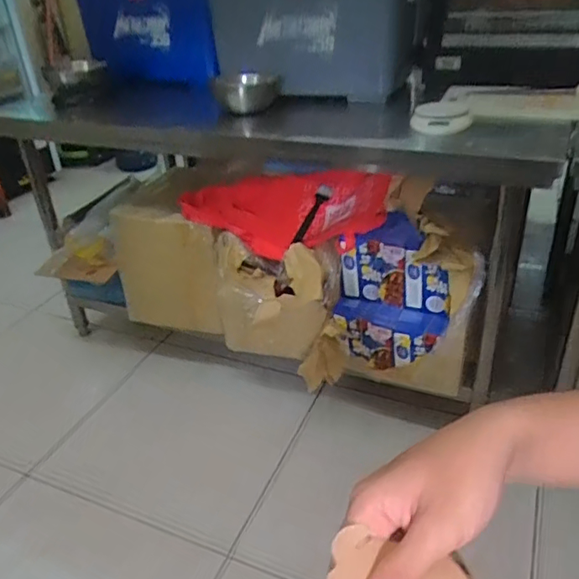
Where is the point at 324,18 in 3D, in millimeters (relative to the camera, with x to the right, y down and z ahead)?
(83, -646, 1289)

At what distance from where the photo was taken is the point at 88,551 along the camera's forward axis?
3.863ft

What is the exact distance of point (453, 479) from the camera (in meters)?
0.311

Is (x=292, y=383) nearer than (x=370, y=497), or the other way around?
(x=370, y=497)

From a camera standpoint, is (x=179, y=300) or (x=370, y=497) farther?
(x=179, y=300)

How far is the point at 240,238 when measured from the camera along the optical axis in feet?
4.696

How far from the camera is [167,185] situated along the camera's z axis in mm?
1828

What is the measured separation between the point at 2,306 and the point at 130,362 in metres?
0.662

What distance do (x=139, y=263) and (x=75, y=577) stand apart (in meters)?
0.806

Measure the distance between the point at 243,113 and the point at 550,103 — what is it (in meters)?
0.699

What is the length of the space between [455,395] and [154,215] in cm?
93.1

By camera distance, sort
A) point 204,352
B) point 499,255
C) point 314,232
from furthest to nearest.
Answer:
point 204,352
point 314,232
point 499,255

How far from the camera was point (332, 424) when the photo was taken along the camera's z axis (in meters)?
1.546

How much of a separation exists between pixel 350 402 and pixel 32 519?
2.935 ft

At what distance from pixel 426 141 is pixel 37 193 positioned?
1.169 metres

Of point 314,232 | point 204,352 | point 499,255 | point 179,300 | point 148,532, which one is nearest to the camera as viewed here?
point 499,255

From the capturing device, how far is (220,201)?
1.485 metres

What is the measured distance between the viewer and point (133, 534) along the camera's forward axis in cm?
123.7

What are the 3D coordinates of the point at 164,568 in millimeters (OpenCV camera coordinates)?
(-268, 600, 1166)

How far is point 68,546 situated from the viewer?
3.857 feet

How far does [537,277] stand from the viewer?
2300 mm

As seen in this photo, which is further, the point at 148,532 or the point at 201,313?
the point at 201,313

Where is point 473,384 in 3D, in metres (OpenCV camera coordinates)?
(0.452, 0.234, 1.330)
